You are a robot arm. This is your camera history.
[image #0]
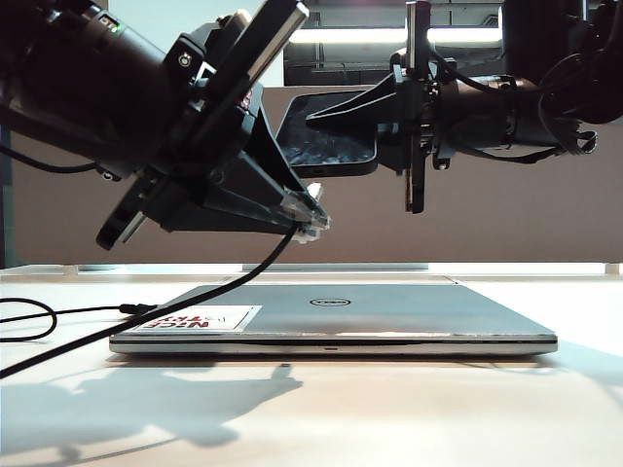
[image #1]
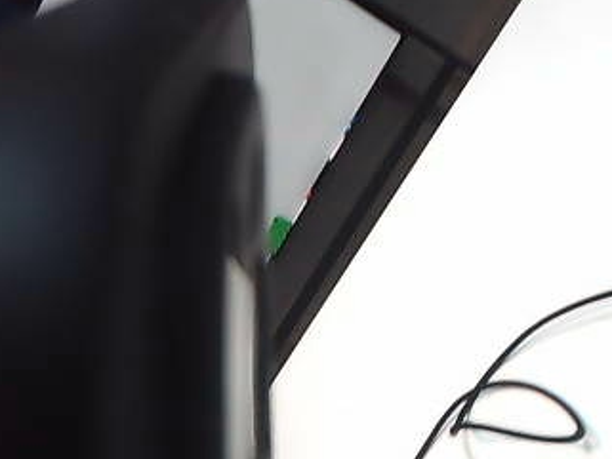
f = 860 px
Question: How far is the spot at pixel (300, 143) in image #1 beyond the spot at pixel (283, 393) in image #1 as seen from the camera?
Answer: 1.656 m, approximately.

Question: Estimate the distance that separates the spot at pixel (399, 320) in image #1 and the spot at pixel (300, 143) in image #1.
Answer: ~1.845 m

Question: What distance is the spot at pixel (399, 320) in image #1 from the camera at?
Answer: Depth: 0.620 m.

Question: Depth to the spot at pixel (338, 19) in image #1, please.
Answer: About 2.357 m.

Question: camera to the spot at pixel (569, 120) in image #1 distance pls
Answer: It's 0.540 m away.

